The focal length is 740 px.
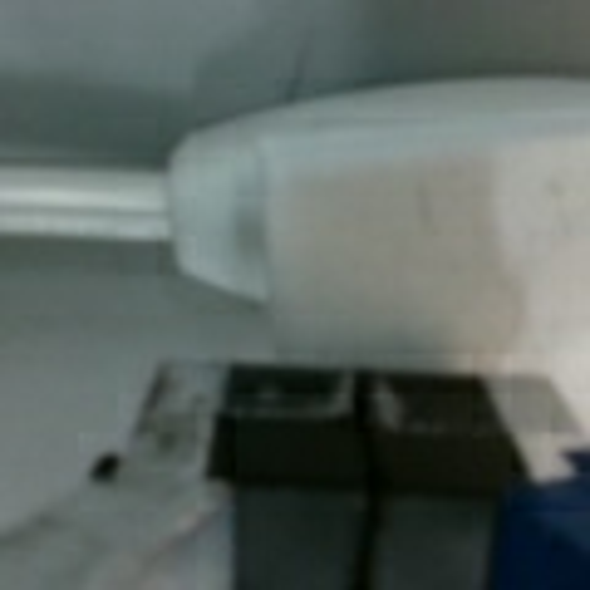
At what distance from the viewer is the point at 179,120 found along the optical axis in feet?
0.26

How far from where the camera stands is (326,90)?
7.6cm

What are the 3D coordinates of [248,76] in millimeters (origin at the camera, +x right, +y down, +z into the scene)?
(-7, -24, 75)

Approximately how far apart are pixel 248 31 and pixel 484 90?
0.078ft

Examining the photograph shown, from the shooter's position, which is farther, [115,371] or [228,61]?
[115,371]

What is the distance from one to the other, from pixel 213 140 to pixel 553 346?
3.6 centimetres

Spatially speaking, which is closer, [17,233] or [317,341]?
[317,341]

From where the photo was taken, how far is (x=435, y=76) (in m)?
0.07

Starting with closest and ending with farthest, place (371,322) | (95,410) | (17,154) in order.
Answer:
(371,322) → (17,154) → (95,410)

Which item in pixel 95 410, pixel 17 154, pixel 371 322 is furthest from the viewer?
pixel 95 410

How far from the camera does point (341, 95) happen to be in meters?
0.07

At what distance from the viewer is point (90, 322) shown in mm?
93

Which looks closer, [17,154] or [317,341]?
[317,341]

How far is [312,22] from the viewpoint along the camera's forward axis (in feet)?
0.24

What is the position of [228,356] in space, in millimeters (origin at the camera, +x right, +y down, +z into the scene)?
(-12, 5, 95)

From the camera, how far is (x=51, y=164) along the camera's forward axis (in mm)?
81

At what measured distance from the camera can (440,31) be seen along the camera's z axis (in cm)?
7.2

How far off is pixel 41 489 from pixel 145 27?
69 millimetres

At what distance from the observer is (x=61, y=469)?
0.353 ft

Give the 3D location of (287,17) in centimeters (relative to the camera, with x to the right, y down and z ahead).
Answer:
(-0.3, -2.9, 7.2)

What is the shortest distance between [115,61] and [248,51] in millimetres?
13

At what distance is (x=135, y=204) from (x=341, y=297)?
26 mm

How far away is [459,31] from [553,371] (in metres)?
0.03
